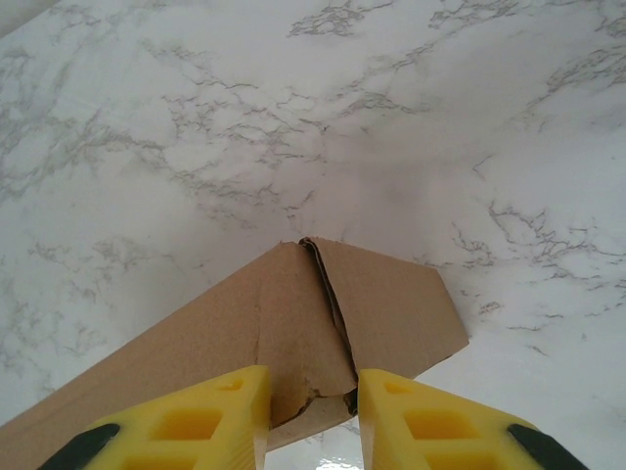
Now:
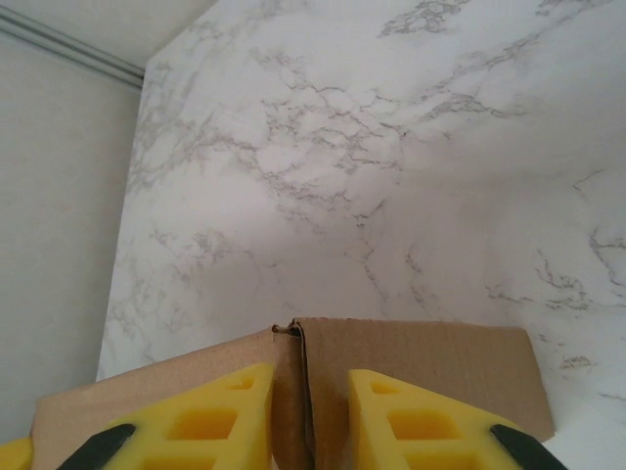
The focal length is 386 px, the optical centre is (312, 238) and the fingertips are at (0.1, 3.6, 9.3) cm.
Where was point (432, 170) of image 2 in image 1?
[355, 161]
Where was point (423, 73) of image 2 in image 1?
[335, 73]
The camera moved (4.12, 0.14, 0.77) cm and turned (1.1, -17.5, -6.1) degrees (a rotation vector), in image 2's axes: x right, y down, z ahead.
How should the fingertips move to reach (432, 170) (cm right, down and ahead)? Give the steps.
Same point in image 1: (355, 161)
Lens distortion: small
With the camera's turn undone = (355, 161) rotated by (-1.1, 17.5, 6.1) degrees = (491, 174)
Parallax in x = 491 - 432 = 59 px
Pixels from centre = 491 - 312 = 179 px
Depth = (focal length × move right - pixels from centre × move ahead) / parallax = (386 × 4.12 - 179 × 0.77) / 59 = (1590.32 - 137.83) / 59 = 1452.49 / 59 = 24.6 cm
Right of the camera = (x - centre x) × depth / focal length = (432 - 312) × 24.6 / 386 = 7.6 cm
Down from the camera = (y - centre y) × depth / focal length = (170 - 238) × 24.6 / 386 = -4.3 cm
From the fingertips = (right, down, depth) - fingertips = (7.6, -4.3, 24.6) - (0.1, 3.6, 9.3) = (7.5, -7.9, 15.3) cm
Is that point where the fingertips would close? no
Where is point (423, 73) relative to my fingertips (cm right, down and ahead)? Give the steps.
Same point in image 1: (335, 73)
Lens distortion: small
With the camera's turn undone = (335, 73) rotated by (-1.1, 17.5, 6.1) degrees = (477, 80)
Parallax in x = 477 - 423 = 54 px
Pixels from centre = 477 - 312 = 165 px
Depth = (focal length × move right - pixels from centre × move ahead) / parallax = (386 × 4.12 - 165 × 0.77) / 54 = (1590.32 - 127.05) / 54 = 1463.27 / 54 = 27.1 cm
Right of the camera = (x - centre x) × depth / focal length = (423 - 312) × 27.1 / 386 = 7.8 cm
Down from the camera = (y - centre y) × depth / focal length = (73 - 238) × 27.1 / 386 = -11.6 cm
From the fingertips = (right, down, depth) - fingertips = (7.8, -11.6, 27.1) - (0.1, 3.6, 9.3) = (7.7, -15.2, 17.8) cm
Is that point where the fingertips would close? no
